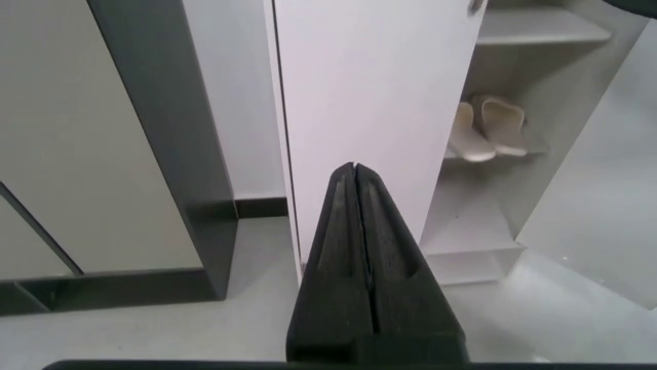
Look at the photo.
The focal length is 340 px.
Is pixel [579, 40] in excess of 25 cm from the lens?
yep
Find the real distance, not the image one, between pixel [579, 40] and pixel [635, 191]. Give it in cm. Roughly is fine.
approximately 26 cm
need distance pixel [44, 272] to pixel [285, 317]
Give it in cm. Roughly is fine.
approximately 50 cm
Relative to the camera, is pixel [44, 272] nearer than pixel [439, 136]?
nope
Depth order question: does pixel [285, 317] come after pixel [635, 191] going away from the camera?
yep
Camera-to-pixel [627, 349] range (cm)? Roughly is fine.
approximately 70 cm
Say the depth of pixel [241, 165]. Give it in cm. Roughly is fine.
approximately 87 cm
